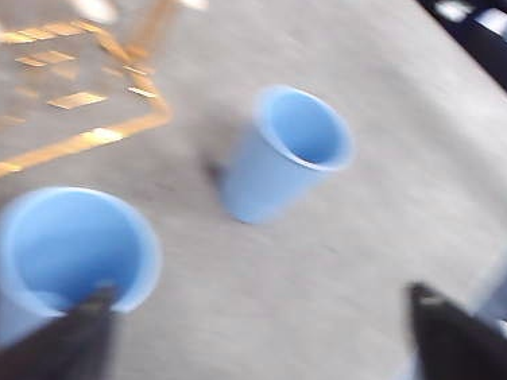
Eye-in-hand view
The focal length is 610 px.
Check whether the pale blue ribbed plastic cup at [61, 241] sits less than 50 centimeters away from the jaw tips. Yes
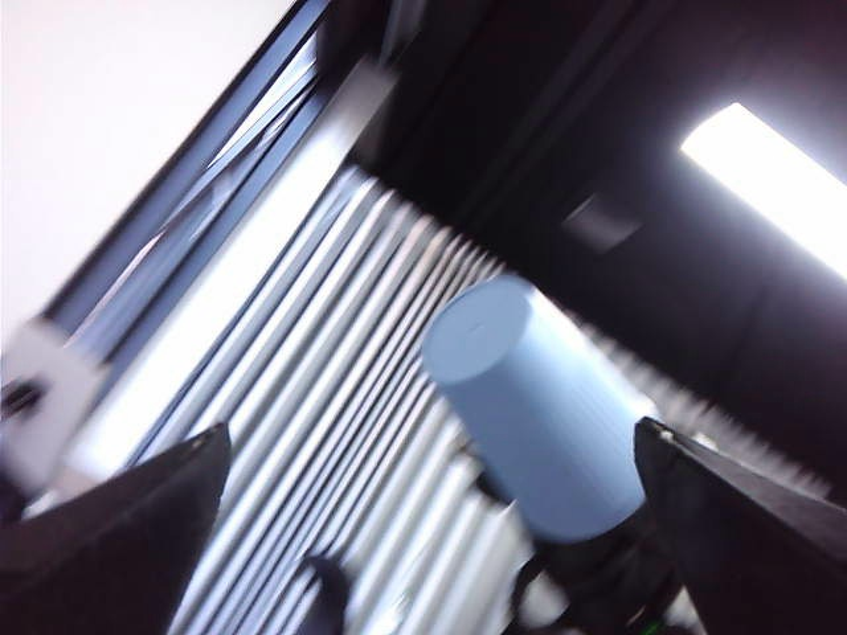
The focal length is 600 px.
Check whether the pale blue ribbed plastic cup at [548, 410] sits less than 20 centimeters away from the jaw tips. Yes
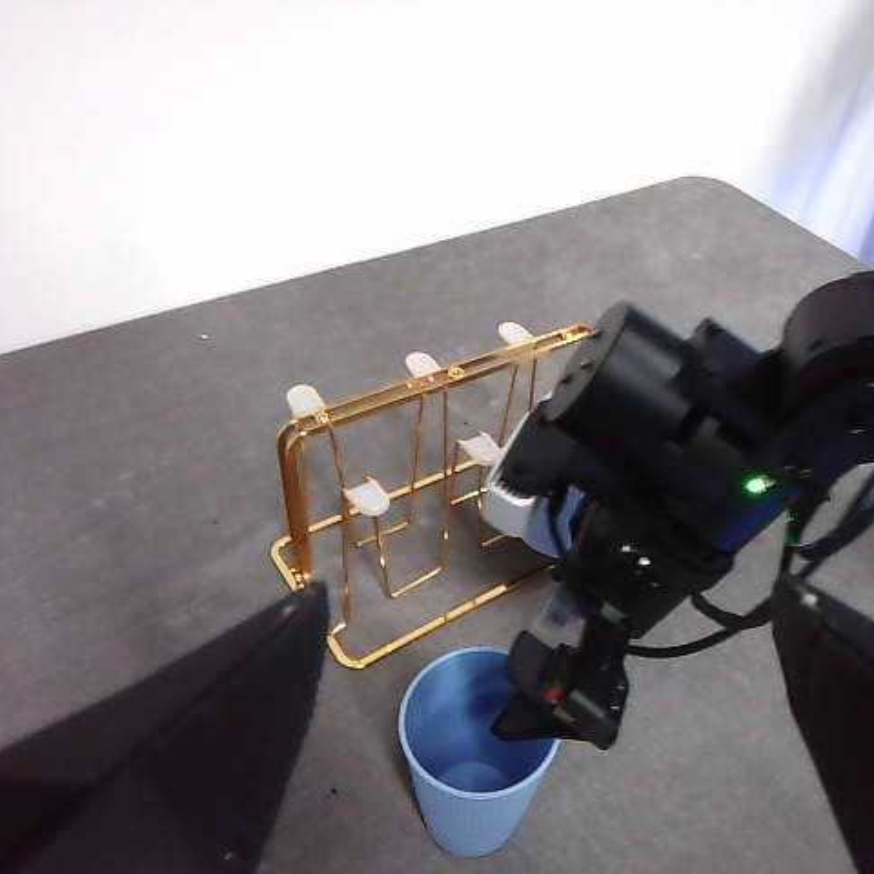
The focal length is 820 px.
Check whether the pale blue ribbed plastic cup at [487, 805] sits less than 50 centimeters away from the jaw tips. Yes
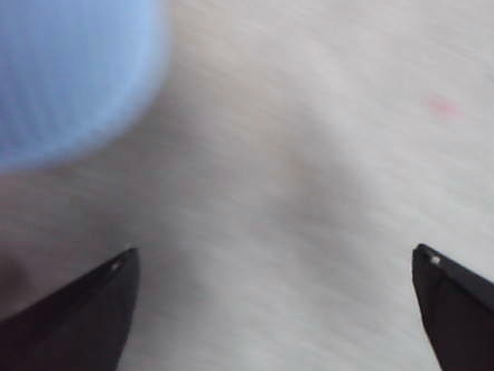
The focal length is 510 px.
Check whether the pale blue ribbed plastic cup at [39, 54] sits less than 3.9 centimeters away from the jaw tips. No
